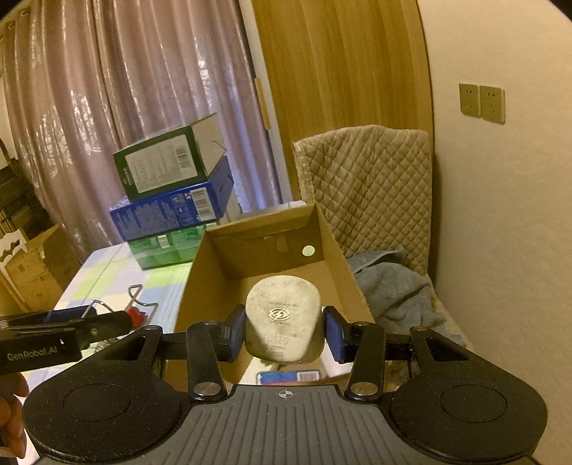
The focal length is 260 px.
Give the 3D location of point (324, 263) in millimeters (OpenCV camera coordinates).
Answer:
(78, 32, 536)

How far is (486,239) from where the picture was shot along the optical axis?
605 millimetres

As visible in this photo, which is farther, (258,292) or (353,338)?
(258,292)

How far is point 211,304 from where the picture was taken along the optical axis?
0.42 m

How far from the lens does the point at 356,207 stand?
0.76 meters

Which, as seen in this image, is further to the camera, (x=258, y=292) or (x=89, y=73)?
(x=89, y=73)

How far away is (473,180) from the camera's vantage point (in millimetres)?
609

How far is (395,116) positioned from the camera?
692 millimetres

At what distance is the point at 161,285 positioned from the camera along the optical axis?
58.8cm

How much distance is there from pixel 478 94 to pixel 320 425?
76.9 cm

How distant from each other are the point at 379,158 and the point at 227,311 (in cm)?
57.3

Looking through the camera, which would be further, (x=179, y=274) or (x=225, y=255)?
(x=179, y=274)

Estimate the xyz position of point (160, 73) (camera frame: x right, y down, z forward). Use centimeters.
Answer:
(-71.7, -100.2, 117.8)

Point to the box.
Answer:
[333, 243]

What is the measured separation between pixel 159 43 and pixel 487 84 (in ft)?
5.17

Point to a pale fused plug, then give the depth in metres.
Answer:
[282,315], 0.128 metres

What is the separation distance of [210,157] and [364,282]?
51.4cm

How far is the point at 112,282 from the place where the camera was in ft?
2.09

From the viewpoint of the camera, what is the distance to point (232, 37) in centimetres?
112.4
